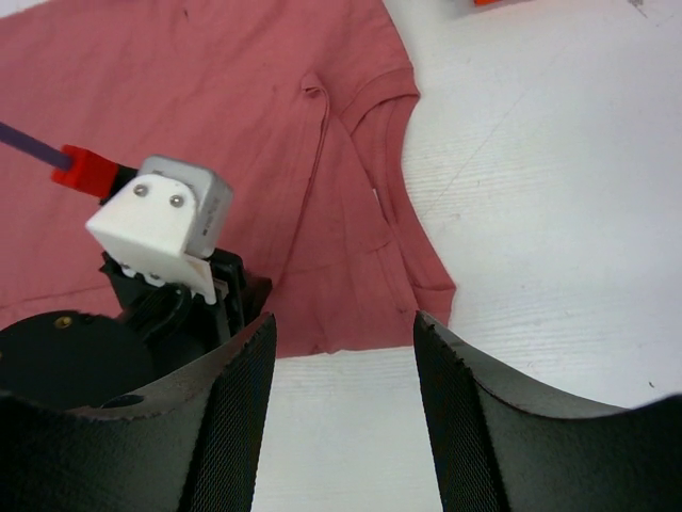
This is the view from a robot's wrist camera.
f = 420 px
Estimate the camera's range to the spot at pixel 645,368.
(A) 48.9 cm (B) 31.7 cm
B
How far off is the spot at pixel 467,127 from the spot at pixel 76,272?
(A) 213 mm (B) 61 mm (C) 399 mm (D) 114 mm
C
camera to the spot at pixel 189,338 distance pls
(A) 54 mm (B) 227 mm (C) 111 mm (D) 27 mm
B
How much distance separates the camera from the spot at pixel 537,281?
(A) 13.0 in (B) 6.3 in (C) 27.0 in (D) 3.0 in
A
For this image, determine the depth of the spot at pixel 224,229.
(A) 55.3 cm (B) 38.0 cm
B
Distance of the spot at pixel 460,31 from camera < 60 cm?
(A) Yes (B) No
A
